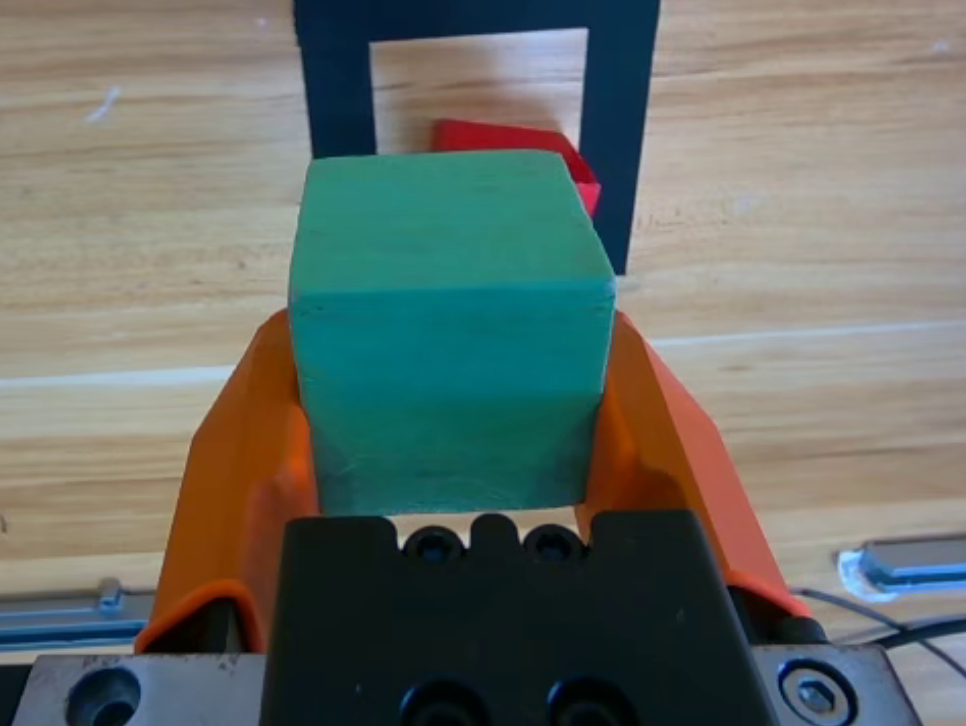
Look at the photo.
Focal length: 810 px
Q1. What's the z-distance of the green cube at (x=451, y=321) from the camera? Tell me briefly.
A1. 10.3 cm or so.

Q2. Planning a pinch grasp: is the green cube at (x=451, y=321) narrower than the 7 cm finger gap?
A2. yes

